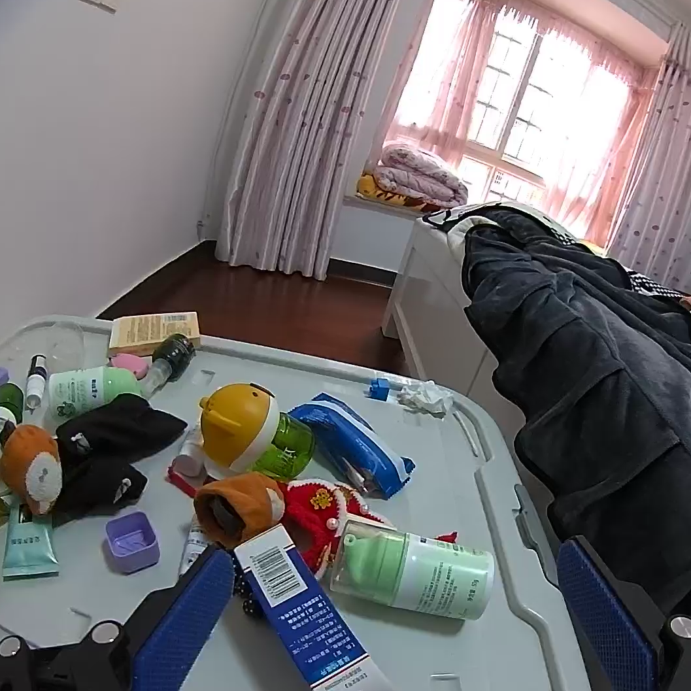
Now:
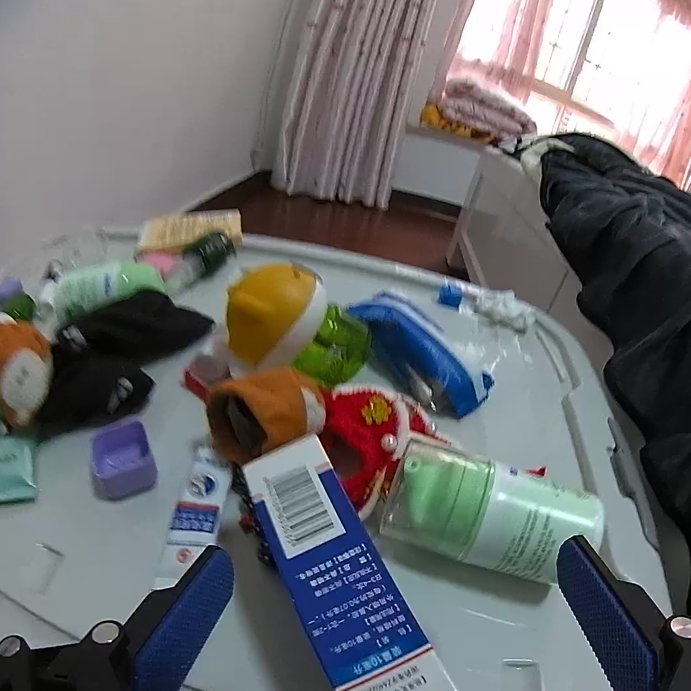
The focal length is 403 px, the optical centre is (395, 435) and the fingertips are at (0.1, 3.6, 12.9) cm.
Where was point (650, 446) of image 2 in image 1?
[556, 502]
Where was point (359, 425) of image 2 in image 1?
[309, 511]
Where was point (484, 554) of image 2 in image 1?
[406, 600]
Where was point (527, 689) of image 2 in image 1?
out of view
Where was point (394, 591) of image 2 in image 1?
[342, 623]
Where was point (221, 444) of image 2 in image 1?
[207, 529]
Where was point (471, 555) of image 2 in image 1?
[397, 601]
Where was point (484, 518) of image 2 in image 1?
[403, 574]
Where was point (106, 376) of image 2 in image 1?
[111, 476]
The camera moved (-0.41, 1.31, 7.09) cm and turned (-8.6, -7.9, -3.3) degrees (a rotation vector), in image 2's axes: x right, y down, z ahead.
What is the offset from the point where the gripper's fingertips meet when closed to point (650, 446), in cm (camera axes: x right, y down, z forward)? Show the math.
In image 1: (556, 502)
Lens distortion: too large to triangulate
Estimated depth: about 28.3 cm
Right of the camera: about 21.0 cm
Down from the camera: about 0.9 cm
From the fingertips = (right, down, depth) - fingertips = (21.0, 0.9, 28.3) - (0.1, 3.6, 12.9) = (20.9, -2.7, 15.4) cm
If I closed now, would that point be between the fingertips? no
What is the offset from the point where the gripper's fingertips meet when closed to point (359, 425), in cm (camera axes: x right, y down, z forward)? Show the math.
In image 1: (309, 511)
Lens distortion: too large to triangulate
Estimated depth: about 20.2 cm
Right of the camera = (x - centre x) * depth / focal length = (359 - 395) * 20.2 / 403 = -1.8 cm
Down from the camera = (y - centre y) * depth / focal length = (425 - 435) * 20.2 / 403 = -0.5 cm
From the fingertips = (right, down, depth) - fingertips = (-1.8, -0.5, 20.2) - (0.1, 3.6, 12.9) = (-1.9, -4.1, 7.3) cm
If I closed now, would that point be between the fingertips? no
